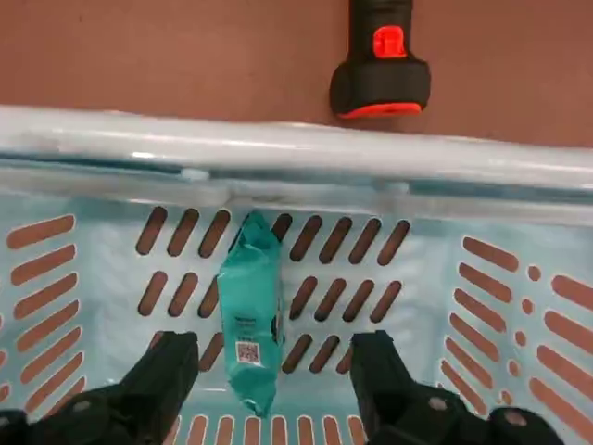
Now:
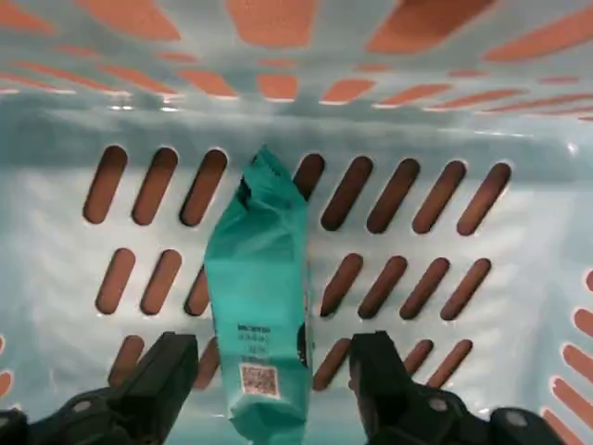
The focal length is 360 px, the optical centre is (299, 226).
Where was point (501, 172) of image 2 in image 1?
[403, 226]
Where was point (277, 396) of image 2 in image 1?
[259, 363]
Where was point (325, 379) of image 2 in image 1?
[292, 365]
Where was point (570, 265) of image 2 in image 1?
[448, 285]
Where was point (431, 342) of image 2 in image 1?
hidden
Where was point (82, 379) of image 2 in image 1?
[123, 363]
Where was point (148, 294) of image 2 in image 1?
[174, 302]
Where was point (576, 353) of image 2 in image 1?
[452, 343]
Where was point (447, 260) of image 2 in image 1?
[372, 282]
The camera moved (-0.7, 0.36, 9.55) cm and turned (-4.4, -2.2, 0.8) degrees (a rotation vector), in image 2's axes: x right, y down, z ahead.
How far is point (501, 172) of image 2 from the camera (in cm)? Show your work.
Same point in image 1: (403, 226)
Lens distortion: small
With the camera's turn undone = (403, 226) rotated by (4.4, 2.2, -0.8) degrees = (418, 197)
Shift in x = 418 - 501 = -83 px
Pixels from centre = 418 - 299 = 119 px
Depth = (focal length × move right - pixels from centre × move ahead) / shift = (360 × (-0.7) - 119 × 9.55) / (-83) = (-252 - 1136.45) / (-83) = -1388.45 / (-83) = 16.7 cm
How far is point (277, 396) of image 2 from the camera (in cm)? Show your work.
Same point in image 1: (259, 363)
Lens distortion: small
With the camera's turn undone = (259, 363) rotated by (4.4, 2.2, -0.8) degrees = (275, 332)
Shift in y = 332 - 396 = -64 px
Pixels from centre = 332 - 226 = 106 px
Depth = (focal length × move down - pixels from centre × move ahead) / shift = (360 × 0.36 - 106 × 9.55) / (-64) = (129.6 - 1012.3) / (-64) = -882.7 / (-64) = 13.8 cm
